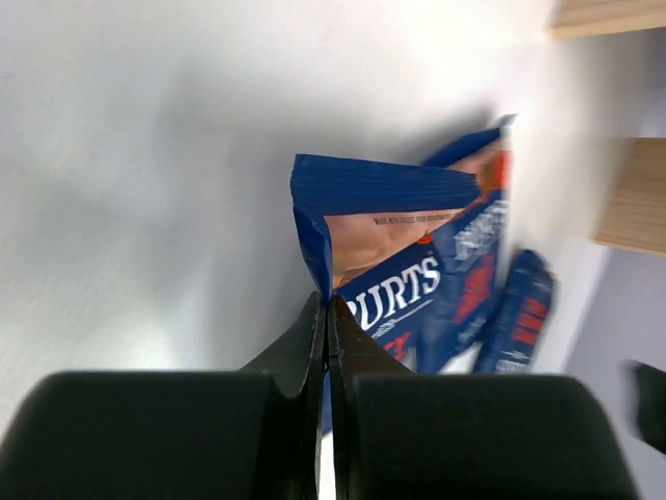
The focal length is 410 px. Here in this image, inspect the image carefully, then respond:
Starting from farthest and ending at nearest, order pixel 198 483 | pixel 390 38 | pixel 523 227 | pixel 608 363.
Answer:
pixel 608 363 → pixel 523 227 → pixel 390 38 → pixel 198 483

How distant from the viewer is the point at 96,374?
0.111ft

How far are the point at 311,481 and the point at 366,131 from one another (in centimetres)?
19.6

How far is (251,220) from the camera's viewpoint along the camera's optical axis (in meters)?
0.192

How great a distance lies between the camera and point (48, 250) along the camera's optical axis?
0.138m

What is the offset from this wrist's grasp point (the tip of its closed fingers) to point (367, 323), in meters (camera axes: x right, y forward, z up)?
(0.017, 0.038, -0.013)

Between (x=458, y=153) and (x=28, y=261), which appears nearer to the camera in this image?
(x=28, y=261)

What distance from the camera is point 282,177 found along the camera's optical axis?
0.198m

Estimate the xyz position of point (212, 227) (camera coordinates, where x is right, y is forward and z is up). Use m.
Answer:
(-0.054, 0.179, 0.012)

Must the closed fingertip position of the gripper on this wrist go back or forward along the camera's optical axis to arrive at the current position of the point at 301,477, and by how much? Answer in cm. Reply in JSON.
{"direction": "back", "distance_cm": 8.6}

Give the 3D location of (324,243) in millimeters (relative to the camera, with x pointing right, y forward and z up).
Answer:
(-3, 130, 3)

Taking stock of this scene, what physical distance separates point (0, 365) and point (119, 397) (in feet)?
0.472

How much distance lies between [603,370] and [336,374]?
32.98 inches

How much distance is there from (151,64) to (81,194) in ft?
0.175

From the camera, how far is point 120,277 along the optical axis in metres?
0.156

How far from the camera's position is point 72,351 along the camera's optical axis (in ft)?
0.494

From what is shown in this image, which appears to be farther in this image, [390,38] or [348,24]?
[390,38]

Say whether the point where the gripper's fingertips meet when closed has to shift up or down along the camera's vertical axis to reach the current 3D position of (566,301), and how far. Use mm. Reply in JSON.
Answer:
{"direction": "down", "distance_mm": 54}

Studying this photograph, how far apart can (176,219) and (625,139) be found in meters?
0.737

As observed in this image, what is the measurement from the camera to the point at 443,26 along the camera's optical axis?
0.260 meters

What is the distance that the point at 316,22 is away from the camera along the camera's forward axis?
192mm

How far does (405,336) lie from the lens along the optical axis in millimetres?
214

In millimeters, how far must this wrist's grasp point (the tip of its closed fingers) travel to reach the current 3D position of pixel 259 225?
67

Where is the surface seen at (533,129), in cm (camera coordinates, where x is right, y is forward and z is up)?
(19.3, 39.1, 12.0)

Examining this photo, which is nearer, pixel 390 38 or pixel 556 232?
pixel 390 38

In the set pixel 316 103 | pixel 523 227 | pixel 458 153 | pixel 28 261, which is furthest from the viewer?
pixel 523 227

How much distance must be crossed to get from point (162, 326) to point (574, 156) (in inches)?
20.23
